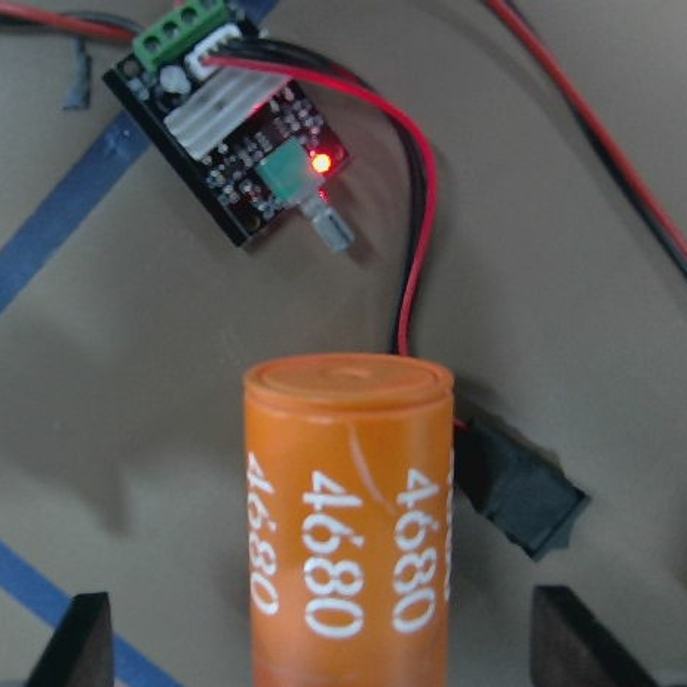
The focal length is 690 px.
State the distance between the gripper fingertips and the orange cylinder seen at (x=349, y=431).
50 mm
